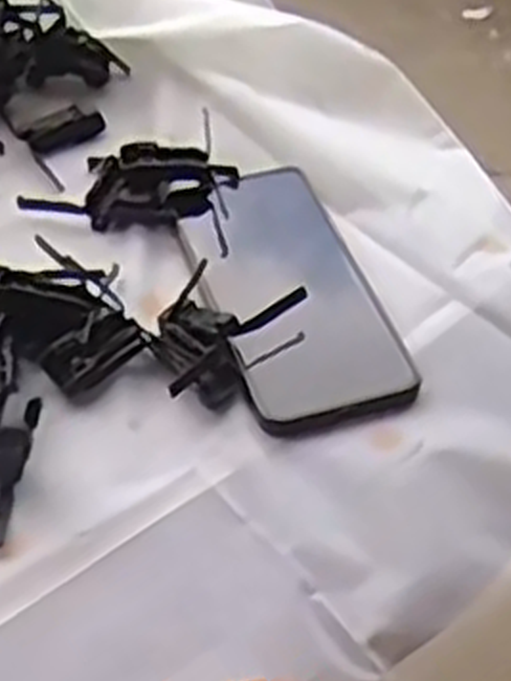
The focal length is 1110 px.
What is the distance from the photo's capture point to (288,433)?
0.491 meters

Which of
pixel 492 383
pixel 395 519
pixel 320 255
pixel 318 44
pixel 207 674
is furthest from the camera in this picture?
pixel 318 44

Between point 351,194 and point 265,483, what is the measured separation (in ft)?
0.639

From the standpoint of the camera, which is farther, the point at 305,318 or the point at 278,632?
the point at 305,318

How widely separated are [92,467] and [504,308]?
0.679 ft

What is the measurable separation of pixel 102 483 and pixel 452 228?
23.0cm

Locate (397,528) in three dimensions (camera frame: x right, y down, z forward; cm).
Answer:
(5.9, 7.8, 45.4)

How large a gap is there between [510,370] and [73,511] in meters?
0.209

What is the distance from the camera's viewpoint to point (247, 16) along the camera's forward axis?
683 millimetres

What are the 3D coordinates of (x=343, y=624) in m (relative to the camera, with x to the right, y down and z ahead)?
(0.035, 0.111, 0.425)

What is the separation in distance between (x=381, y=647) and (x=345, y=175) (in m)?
0.280

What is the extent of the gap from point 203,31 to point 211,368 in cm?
26.2

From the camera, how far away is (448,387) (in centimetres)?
51.0

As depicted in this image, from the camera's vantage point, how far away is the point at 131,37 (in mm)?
683

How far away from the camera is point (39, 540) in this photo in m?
0.449

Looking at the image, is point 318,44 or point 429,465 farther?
point 318,44

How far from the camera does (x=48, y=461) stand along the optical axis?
477 mm

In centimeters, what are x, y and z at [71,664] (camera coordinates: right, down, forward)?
(-6.9, 12.1, 40.4)

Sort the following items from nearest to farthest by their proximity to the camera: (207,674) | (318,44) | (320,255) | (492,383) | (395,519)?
1. (207,674)
2. (395,519)
3. (492,383)
4. (320,255)
5. (318,44)

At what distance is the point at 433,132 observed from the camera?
67.3 cm

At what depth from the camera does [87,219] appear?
58.7 centimetres

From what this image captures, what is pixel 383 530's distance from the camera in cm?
45.3

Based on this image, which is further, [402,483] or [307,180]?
[307,180]
